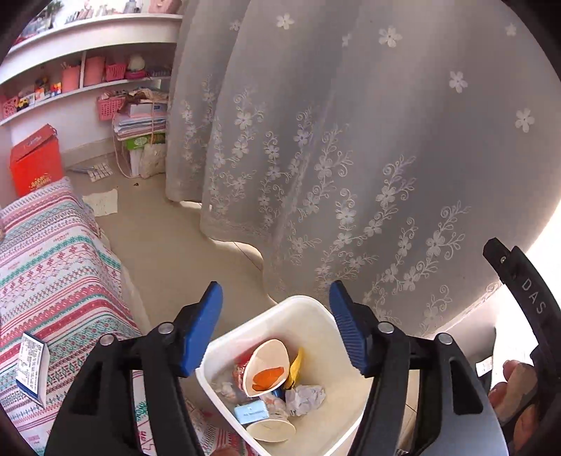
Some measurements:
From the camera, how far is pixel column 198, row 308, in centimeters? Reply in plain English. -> Maybe 8.9 centimetres.
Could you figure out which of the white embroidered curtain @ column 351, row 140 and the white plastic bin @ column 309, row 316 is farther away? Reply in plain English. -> The white plastic bin is farther.
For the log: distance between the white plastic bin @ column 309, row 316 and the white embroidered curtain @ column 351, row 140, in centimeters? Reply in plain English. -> I get 28.8 centimetres.
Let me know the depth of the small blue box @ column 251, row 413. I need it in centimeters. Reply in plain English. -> 24.6 centimetres from the camera.
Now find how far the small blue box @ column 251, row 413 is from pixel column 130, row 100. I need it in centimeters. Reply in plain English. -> Just about 107.3 centimetres.
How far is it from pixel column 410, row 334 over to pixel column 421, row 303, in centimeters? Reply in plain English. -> I get 5.9 centimetres.
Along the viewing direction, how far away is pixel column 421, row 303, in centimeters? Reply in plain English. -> The camera is 26.2 centimetres from pixel column 421, row 303.
